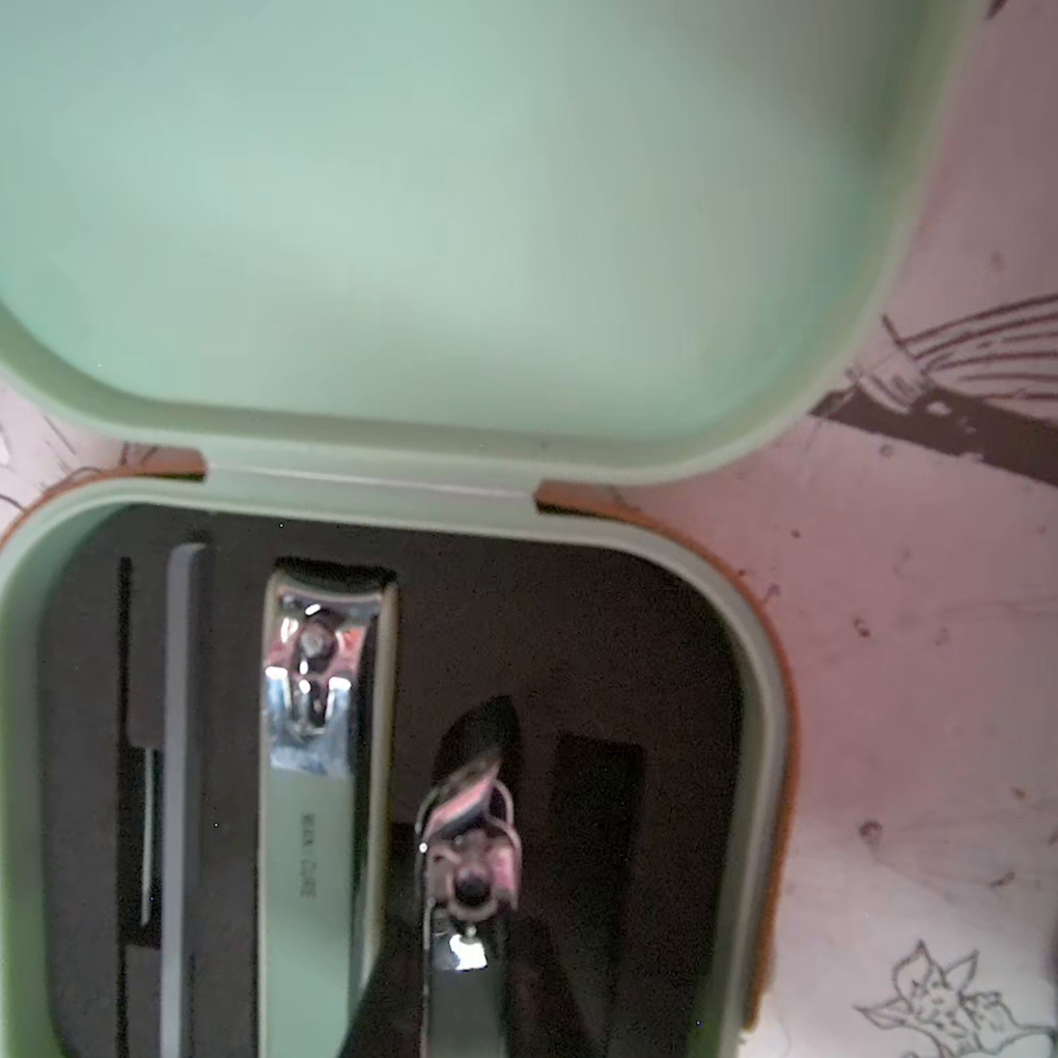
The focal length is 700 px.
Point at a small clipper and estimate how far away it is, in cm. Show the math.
Position in the image: (330, 621)
Edges: (260, 844), (385, 848)
Size in pixels = √((385 − 260)² + (848 − 844)²) = 125 px
Real size ≈ 1.8 cm
Distance from the camera = focal length × real size / size in pixels = 700 × 1.8 / 125 = 10.1 cm
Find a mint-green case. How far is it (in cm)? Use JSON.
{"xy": [427, 237], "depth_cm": 7.5}
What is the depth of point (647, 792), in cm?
9.5
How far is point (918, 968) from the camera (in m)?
0.106
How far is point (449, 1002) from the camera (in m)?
0.088
